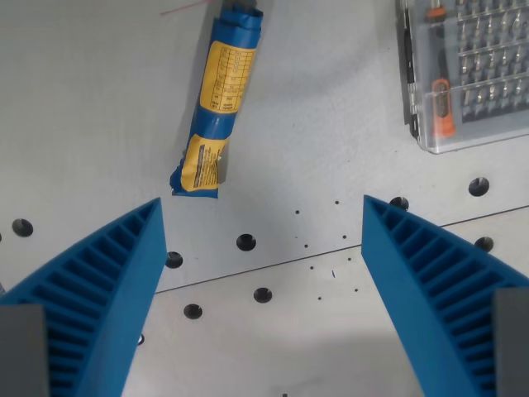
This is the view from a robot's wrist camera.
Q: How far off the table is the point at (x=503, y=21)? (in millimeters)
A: 16 millimeters.
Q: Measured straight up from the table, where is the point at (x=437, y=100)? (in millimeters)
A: 19 millimeters.
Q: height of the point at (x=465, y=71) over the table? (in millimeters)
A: 17 millimeters.
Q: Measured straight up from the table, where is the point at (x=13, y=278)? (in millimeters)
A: 0 millimeters.
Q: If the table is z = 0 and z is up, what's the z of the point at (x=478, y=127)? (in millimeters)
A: 19 millimeters.
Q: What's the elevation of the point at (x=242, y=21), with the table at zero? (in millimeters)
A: 37 millimeters.
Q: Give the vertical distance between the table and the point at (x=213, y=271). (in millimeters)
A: 0 millimeters.
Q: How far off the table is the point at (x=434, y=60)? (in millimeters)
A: 17 millimeters.
